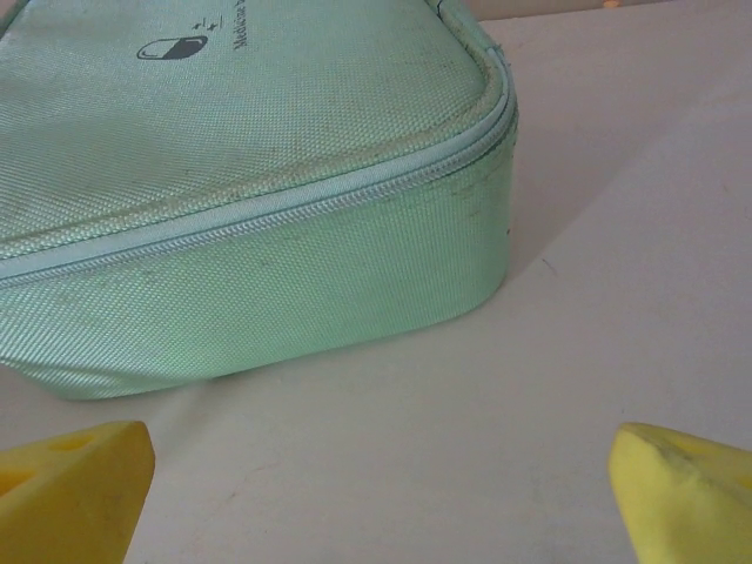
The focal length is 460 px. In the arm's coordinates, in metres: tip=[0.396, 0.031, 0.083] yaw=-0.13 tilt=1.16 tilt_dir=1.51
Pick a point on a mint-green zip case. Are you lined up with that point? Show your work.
Mint-green zip case: pixel (234, 176)
Where the gripper would land if lowered straight down: (412, 522)
Gap right in the image ≈ -0.041 m
Gap up in the image ≈ 0.075 m
Image right, in the arm's axes = (cos(yaw), sin(yaw)) = (cos(-0.13), sin(-0.13)) = (0.992, -0.130)
Image up, in the arm's axes = (-sin(yaw), cos(yaw)) = (0.130, 0.992)
Move = gap right × image right + gap up × image up = -0.041 × (0.992, -0.130) + 0.075 × (0.130, 0.992) = (-0.031, 0.080) m
Goal = tip + move = (0.396, 0.031) + (-0.031, 0.080) = (0.365, 0.111) m
Distance to move = √((-0.031)² + 0.080²) = 0.086 m
Lined up (within 0.02 m)? 0.086 ≥ 0.02, so no
